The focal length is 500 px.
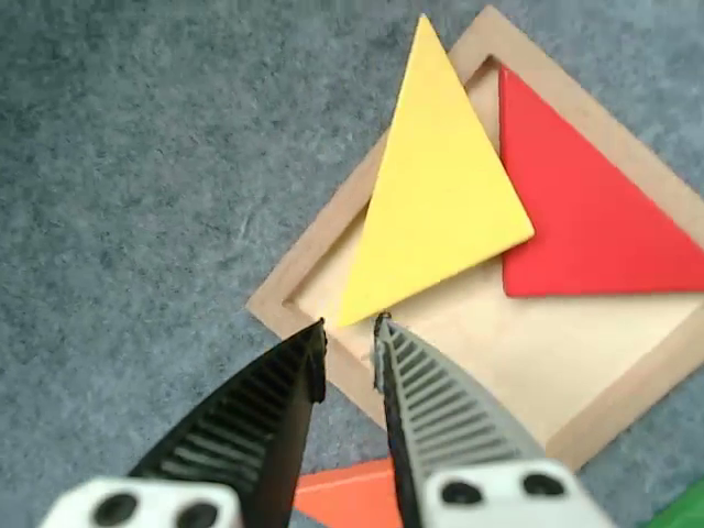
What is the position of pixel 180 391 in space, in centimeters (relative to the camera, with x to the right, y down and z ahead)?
(-6.6, 4.9, 19.4)

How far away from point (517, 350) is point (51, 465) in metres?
0.197

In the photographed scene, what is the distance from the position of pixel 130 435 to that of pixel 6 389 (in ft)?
0.186

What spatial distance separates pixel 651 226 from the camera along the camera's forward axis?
0.148m

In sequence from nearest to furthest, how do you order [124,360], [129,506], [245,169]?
[129,506], [245,169], [124,360]

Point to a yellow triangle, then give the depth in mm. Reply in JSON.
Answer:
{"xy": [440, 187], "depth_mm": 151}

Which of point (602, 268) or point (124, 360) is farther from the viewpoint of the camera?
point (124, 360)

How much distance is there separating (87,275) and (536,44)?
176 mm

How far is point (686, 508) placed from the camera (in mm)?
167

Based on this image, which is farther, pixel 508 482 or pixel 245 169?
pixel 245 169

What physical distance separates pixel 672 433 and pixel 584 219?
0.278 ft

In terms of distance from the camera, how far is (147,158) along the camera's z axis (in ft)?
0.581

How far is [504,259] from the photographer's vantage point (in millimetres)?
157

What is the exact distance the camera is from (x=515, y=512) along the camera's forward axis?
68 millimetres

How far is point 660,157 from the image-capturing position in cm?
15.3

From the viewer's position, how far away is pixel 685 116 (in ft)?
0.489

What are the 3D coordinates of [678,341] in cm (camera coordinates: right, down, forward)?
(10.3, 2.4, 15.7)

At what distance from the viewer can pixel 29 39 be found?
17.4cm
